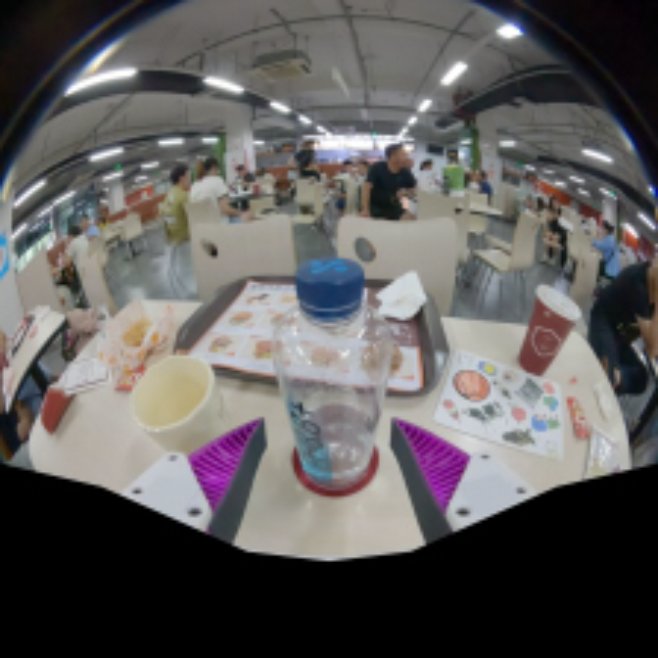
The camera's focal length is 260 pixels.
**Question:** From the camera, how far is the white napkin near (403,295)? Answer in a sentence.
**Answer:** Along the camera's viewing axis, the white napkin near (403,295) is 17.6 inches out.

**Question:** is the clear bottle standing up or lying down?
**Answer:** it's standing upright.

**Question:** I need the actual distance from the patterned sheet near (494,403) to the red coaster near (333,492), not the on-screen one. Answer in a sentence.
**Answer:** The straight-line distance between the patterned sheet near (494,403) and the red coaster near (333,492) is 9.2 inches.

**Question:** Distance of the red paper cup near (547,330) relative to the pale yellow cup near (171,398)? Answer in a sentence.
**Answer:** From the pale yellow cup near (171,398) to the red paper cup near (547,330) it is 19.1 inches.

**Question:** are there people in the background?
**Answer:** yes, there are several people around the room.

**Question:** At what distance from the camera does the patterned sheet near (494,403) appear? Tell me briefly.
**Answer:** The patterned sheet near (494,403) sits 11.0 inches from the camera.

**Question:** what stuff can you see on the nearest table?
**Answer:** bottle, tray, cups, papers, food wrapper

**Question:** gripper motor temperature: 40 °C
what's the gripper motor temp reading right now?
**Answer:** 40 °c

